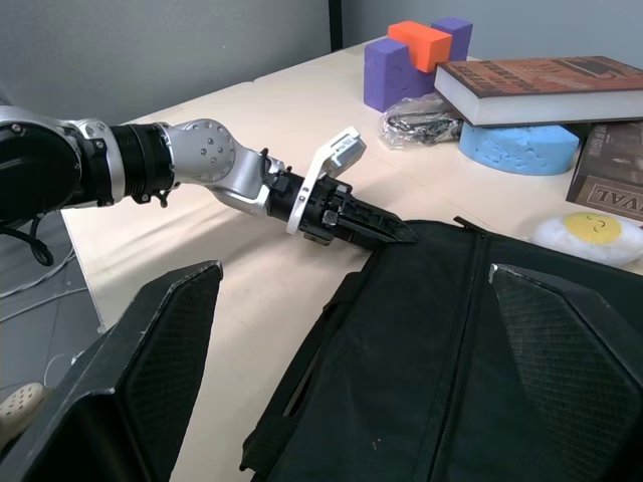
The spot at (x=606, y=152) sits 446 mm from the camera.
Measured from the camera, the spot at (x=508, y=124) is 480 mm away.
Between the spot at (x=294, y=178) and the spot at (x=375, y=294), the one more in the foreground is the spot at (x=375, y=294).
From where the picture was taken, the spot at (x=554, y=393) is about 76 mm away.
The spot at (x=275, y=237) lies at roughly 420 mm from the camera.
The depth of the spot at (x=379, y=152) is 544 mm.
